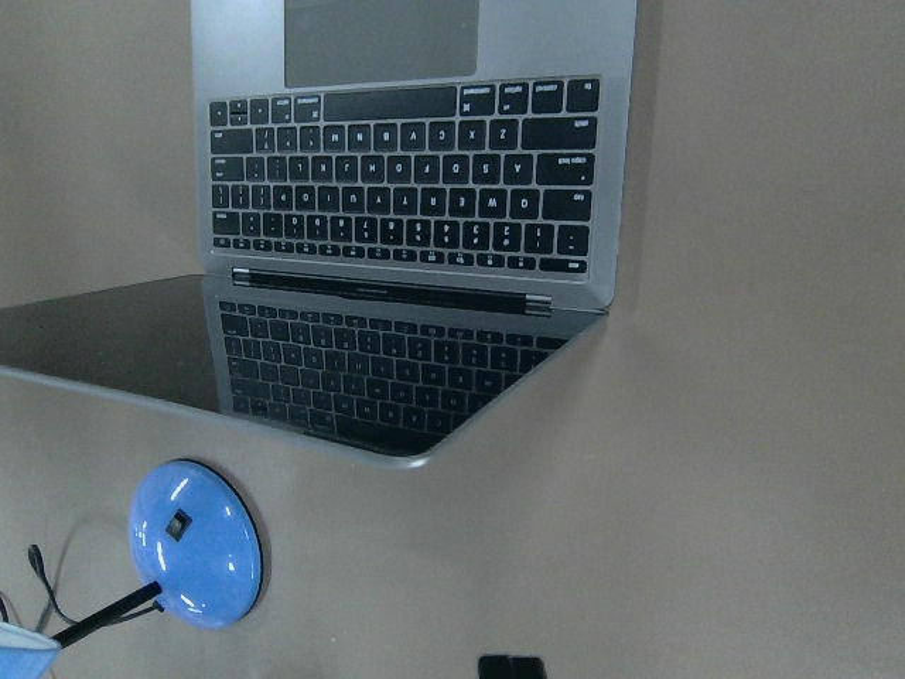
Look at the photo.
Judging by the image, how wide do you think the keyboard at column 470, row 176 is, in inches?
4.1

